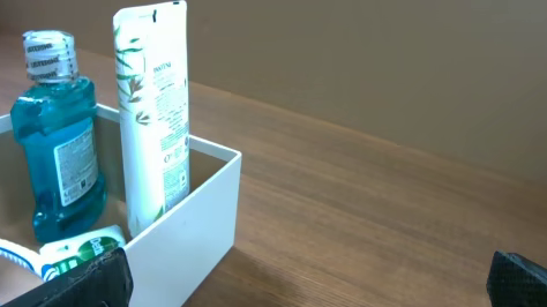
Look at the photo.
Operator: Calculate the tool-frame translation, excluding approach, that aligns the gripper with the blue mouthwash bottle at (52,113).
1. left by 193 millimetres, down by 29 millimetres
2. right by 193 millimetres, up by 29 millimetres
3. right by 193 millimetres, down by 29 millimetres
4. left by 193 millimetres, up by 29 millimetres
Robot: 1.
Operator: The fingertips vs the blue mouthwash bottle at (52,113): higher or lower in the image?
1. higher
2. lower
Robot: 2.
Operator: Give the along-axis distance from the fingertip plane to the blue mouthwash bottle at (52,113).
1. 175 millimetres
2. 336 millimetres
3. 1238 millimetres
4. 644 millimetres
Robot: 1.
